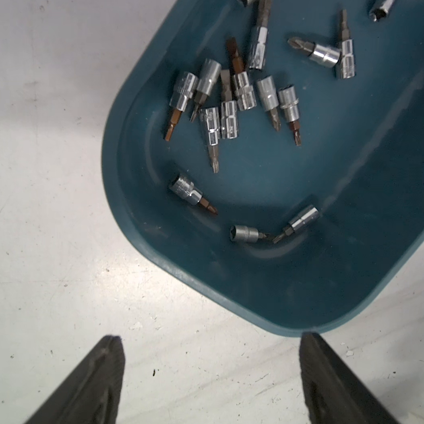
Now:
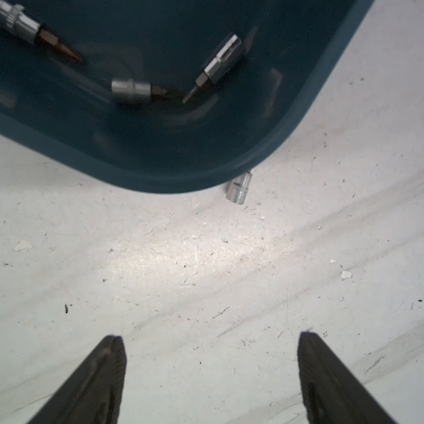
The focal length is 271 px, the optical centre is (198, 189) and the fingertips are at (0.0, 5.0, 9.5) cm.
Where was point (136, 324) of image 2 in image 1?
[200, 385]
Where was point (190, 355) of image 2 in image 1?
[233, 409]
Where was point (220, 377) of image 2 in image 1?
out of view
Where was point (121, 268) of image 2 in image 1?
[200, 344]
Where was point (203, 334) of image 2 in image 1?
[246, 393]
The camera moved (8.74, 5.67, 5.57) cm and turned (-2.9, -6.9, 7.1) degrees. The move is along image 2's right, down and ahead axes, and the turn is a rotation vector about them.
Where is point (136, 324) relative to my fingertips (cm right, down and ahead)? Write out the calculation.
Match in image 1: (200, 385)
Lens distortion: small
Without the rotation = (200, 385) rotated by (2.9, 6.9, -7.1) degrees = (255, 364)
Disparity in x = 255 - 136 = 119 px
Pixels from centre = 255 - 198 = 57 px
Depth = (focal length * move right - pixels from centre * move ahead) / disparity = (271 * 8.74 - 57 * 5.57) / 119 = (2368.54 - 317.49) / 119 = 2051.05 / 119 = 17.2 cm
Right of the camera ≈ -3.9 cm
Down from the camera ≈ 8.0 cm
From the fingertips = (right, down, depth) - fingertips = (-3.9, 8.0, 17.2) - (0.0, 5.0, 9.5) = (-3.9, 3.0, 7.7) cm
Would the fingertips close on that exact spot? no
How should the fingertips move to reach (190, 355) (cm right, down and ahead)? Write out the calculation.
Match in image 1: (233, 409)
Lens distortion: small
Without the rotation = (233, 409) rotated by (2.9, 6.9, -7.1) degrees = (291, 385)
Disparity in x = 291 - 190 = 101 px
Pixels from centre = 291 - 198 = 93 px
Depth = (focal length * move right - pixels from centre * move ahead) / disparity = (271 * 8.74 - 93 * 5.57) / 101 = (2368.54 - 518.01) / 101 = 1850.53 / 101 = 18.3 cm
Right of the camera ≈ -0.5 cm
Down from the camera ≈ 10.5 cm
From the fingertips = (right, down, depth) - fingertips = (-0.5, 10.5, 18.3) - (0.0, 5.0, 9.5) = (-0.5, 5.5, 8.8) cm
Would the fingertips close on that exact spot? no
